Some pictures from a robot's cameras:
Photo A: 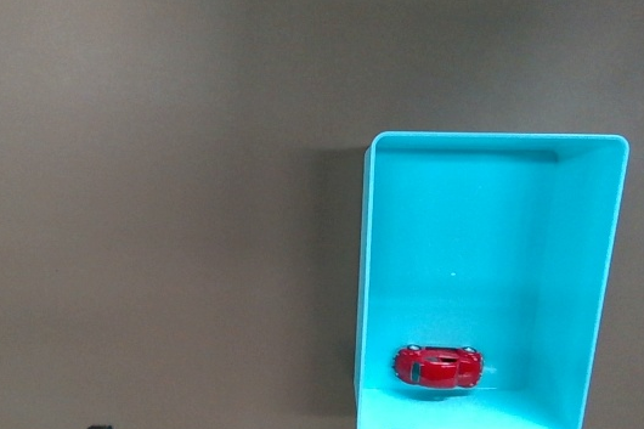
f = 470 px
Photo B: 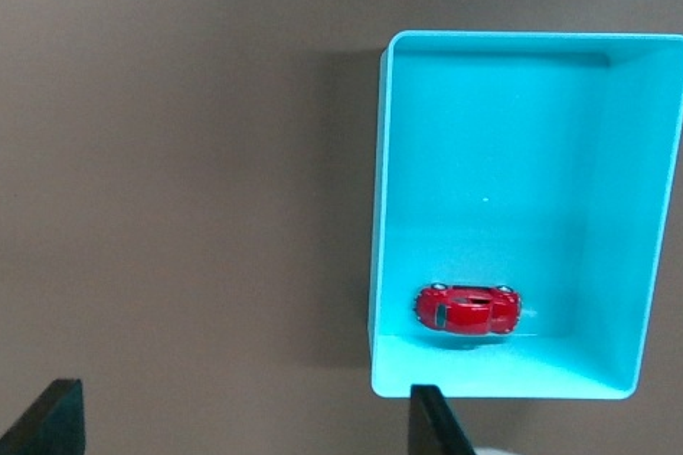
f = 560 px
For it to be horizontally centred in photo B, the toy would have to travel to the left.
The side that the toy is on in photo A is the right.
